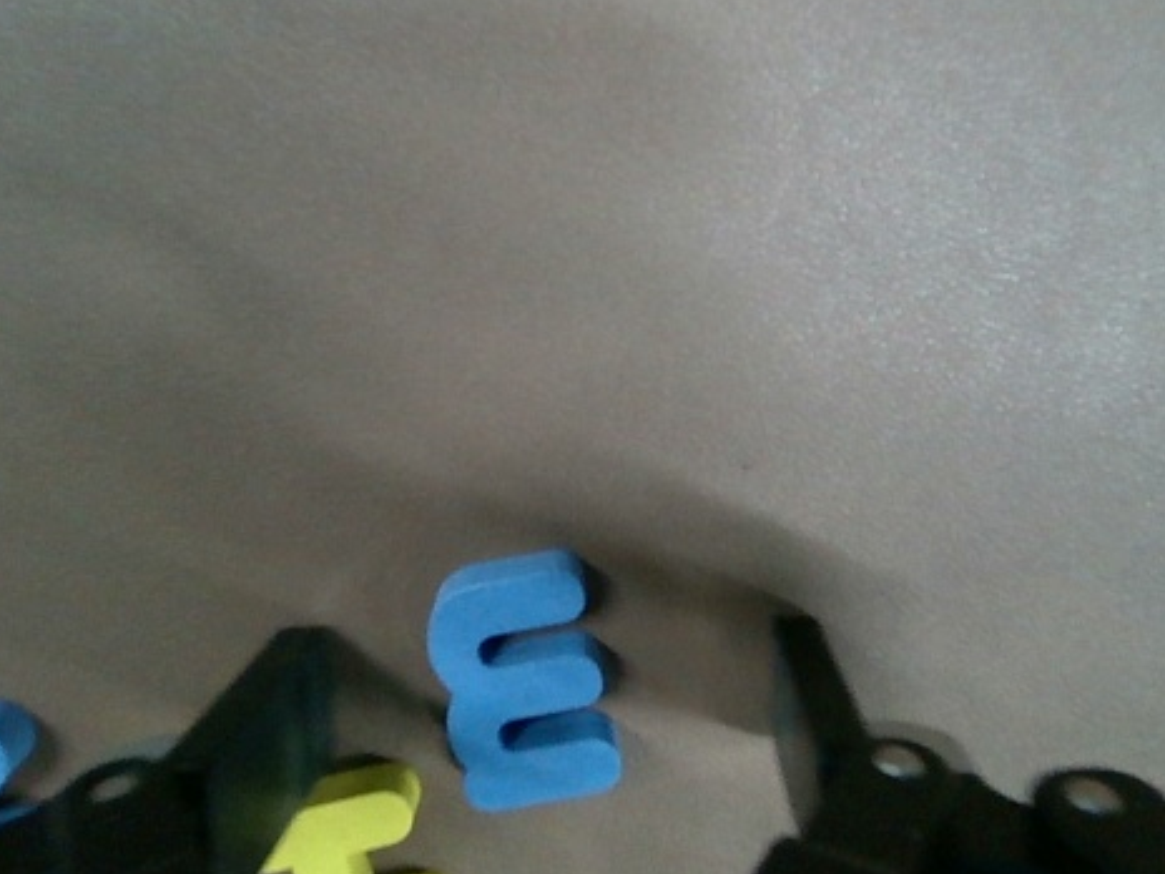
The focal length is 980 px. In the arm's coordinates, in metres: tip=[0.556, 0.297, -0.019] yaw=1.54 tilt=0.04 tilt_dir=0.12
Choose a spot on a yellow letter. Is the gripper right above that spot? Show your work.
Yellow letter: pixel (337, 832)
Going straight down, the gripper lands at: (548, 648)
Offset right in the image ≈ -0.030 m
Offset up in the image ≈ -0.018 m
Image right, in the arm's axes = (cos(yaw), sin(yaw)) = (cos(1.54), sin(1.54)) = (0.031, 1.000)
Image up, in the arm's axes = (-sin(yaw), cos(yaw)) = (-1.000, 0.031)
Move = offset right · image right + offset up · image up = -0.030 · (0.031, 1.000) + (-0.018) · (-1.000, 0.031) = (0.017, -0.031) m
Target = tip + move = (0.556, 0.297) + (0.017, -0.031) = (0.573, 0.266) m
Distance to move = √(0.017² + (-0.031)²) = 0.035 m
Lined up (within 0.02 m)? 0.035 ≥ 0.02, so no
